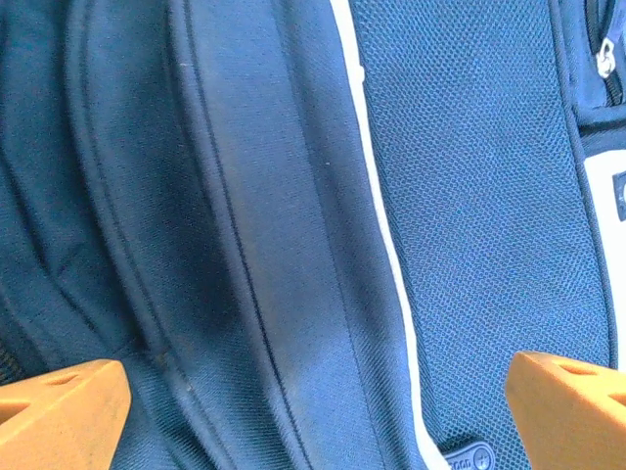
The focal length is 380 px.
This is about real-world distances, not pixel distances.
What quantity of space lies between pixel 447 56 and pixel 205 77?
88 millimetres

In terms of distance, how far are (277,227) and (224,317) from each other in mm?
30

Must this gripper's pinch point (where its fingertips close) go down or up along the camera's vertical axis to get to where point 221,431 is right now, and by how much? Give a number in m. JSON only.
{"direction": "down", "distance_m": 0.026}

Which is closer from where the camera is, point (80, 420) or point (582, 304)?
point (80, 420)

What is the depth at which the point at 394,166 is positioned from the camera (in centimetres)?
13.5

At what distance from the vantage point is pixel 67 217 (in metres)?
0.10

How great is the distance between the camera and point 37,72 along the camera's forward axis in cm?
10.1

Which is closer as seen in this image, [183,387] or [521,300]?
[183,387]

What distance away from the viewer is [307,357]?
0.12 m

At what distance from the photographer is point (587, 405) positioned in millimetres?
67

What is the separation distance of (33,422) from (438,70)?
149 mm

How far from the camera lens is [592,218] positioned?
0.543 ft

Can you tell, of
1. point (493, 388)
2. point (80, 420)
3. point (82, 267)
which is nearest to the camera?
point (80, 420)

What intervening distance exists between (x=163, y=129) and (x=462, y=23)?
0.11 meters

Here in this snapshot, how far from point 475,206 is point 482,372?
66 millimetres

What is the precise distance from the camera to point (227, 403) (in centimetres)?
11.7

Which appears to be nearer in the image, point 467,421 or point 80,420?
point 80,420

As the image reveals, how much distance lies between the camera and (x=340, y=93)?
0.12m

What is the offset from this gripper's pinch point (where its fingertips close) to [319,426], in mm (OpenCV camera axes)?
(1, 28, 31)

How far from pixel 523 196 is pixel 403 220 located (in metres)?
0.06

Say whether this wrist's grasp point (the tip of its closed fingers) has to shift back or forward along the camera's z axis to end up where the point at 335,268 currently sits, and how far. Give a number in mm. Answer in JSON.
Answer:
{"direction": "forward", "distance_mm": 33}

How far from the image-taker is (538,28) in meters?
0.15

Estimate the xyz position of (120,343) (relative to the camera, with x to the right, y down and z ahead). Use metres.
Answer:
(-0.055, 0.031, 0.110)

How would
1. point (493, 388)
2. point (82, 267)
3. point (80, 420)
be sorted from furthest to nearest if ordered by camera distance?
point (493, 388) → point (82, 267) → point (80, 420)

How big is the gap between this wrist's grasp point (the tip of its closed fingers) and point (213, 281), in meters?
0.04

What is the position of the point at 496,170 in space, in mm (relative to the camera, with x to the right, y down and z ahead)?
(74, -25, 151)

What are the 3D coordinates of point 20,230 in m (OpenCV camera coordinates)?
(-0.077, -0.001, 0.100)
